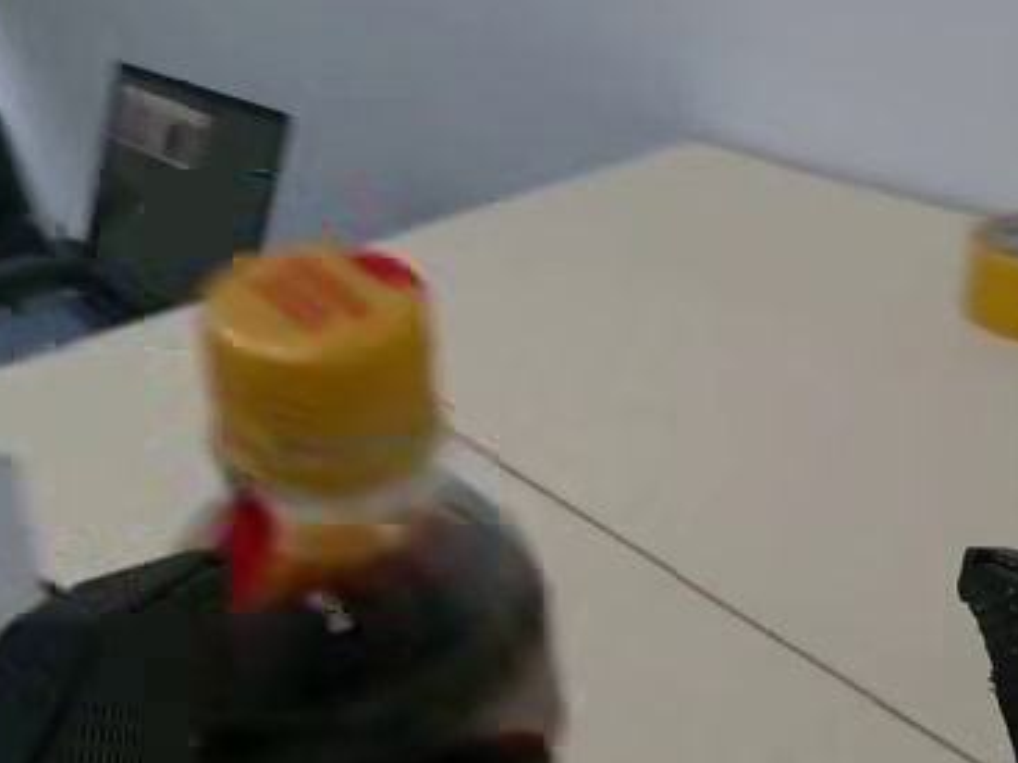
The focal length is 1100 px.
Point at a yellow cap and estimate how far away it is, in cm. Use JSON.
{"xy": [317, 328], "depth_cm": 12.0}
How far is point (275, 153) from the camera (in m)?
0.782
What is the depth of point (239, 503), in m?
0.136
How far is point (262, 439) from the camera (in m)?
0.125
